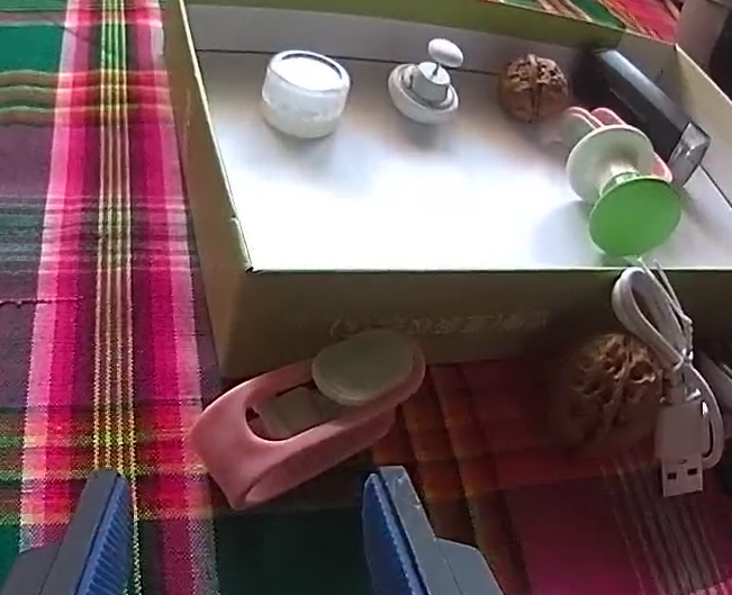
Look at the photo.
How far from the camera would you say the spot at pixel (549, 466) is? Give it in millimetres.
approx. 163 millimetres
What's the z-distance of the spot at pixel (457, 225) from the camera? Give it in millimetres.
approx. 212 millimetres
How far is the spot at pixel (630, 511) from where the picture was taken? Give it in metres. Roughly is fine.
approx. 0.16 metres
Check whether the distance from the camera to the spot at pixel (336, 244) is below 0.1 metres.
no
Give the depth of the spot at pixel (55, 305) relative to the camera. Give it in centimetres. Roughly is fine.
approx. 15 centimetres
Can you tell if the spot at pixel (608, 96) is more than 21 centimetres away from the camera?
yes
